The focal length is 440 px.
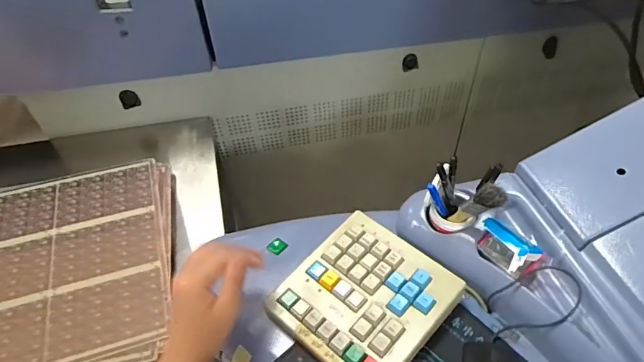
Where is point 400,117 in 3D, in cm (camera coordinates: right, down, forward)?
(18.3, -14.5, 102.5)

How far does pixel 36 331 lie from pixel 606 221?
27.20 inches

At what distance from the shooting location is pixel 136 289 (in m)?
0.625

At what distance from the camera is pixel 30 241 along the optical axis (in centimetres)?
68.9

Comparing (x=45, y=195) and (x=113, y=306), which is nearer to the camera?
(x=113, y=306)

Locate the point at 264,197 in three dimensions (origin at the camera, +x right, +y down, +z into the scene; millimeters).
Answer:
(-136, 41, 1086)

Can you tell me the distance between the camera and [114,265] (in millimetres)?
656

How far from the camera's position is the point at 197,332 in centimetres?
41.0

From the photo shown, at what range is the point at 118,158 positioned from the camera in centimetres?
92.2

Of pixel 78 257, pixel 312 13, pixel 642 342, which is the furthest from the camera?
pixel 312 13

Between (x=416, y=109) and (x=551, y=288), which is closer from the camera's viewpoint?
(x=551, y=288)

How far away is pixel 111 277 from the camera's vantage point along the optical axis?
0.643 metres

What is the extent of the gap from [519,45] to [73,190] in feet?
2.972

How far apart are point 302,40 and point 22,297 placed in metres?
0.557

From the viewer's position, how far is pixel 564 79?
1.012 m

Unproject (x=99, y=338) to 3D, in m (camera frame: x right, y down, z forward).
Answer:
(-0.279, 0.200, 0.579)

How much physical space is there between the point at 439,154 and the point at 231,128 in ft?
1.740

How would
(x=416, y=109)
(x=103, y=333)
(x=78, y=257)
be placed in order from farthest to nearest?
(x=416, y=109) → (x=78, y=257) → (x=103, y=333)

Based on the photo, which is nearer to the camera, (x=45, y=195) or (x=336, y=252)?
(x=336, y=252)

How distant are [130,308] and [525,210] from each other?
0.518 m

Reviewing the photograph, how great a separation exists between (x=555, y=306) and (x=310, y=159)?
699 millimetres

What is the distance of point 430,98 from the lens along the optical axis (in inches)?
39.66

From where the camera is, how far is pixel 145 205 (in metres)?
0.724
